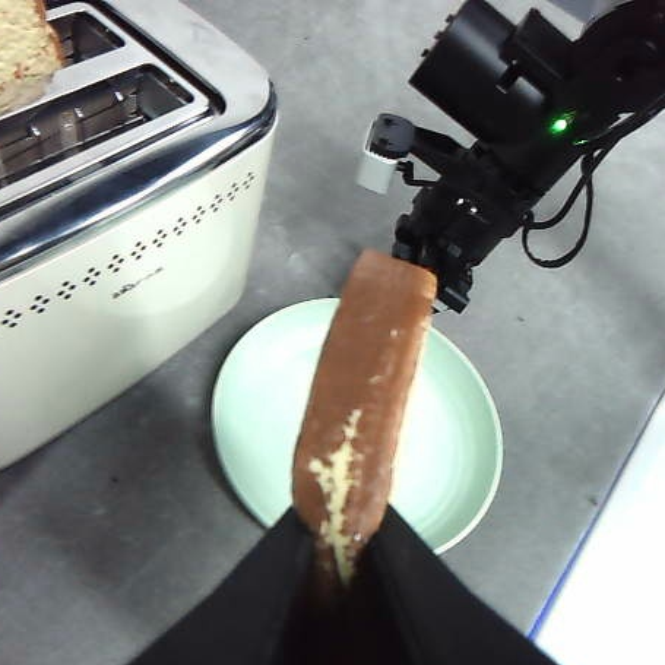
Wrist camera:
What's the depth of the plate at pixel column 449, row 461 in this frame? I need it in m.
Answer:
About 0.478 m
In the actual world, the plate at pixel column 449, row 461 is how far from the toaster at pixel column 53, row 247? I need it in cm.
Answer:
About 30.6 cm
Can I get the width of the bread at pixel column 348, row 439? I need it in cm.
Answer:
About 1.5 cm
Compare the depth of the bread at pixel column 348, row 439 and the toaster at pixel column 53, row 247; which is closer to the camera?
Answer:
The bread
